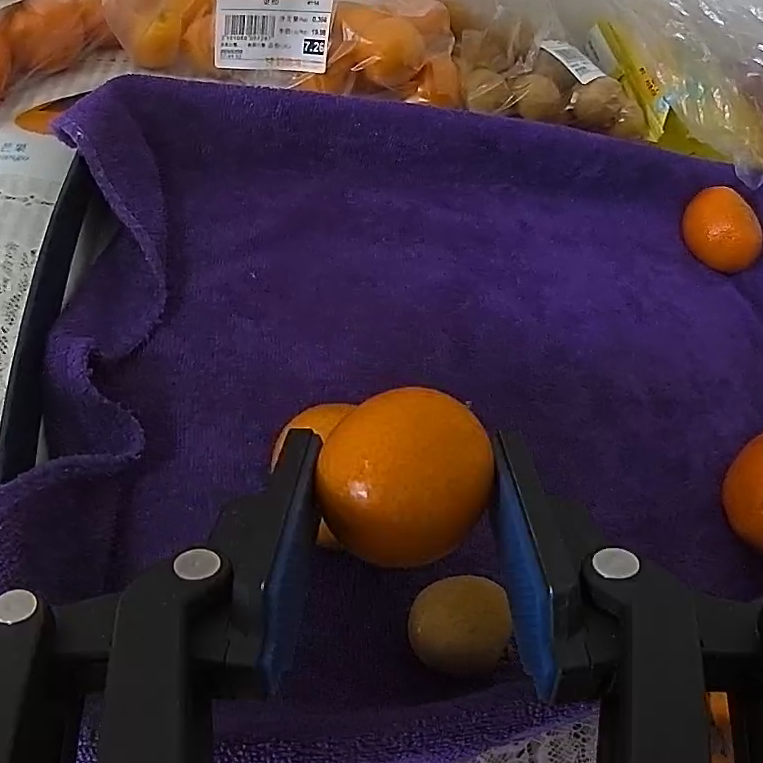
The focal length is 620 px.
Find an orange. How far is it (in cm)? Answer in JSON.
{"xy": [405, 470], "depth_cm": 9.8}
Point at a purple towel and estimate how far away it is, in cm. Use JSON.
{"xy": [305, 249], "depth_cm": 20.8}
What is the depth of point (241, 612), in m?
0.07
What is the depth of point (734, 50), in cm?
22.4
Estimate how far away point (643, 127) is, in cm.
31.3
